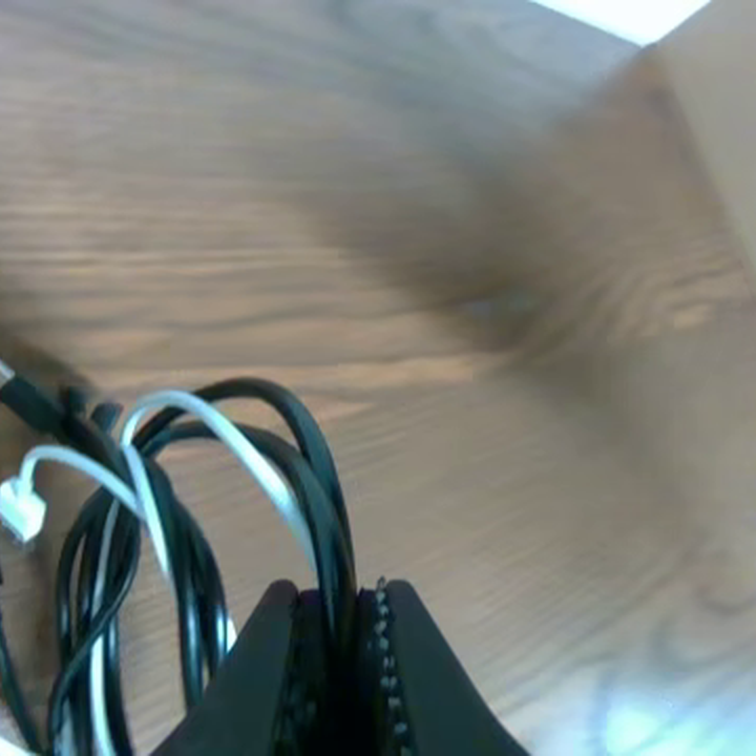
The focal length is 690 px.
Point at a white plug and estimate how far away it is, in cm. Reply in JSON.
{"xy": [24, 507], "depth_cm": 22.5}
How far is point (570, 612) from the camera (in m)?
0.39
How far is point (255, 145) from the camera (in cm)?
35.6
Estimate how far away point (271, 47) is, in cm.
39.1
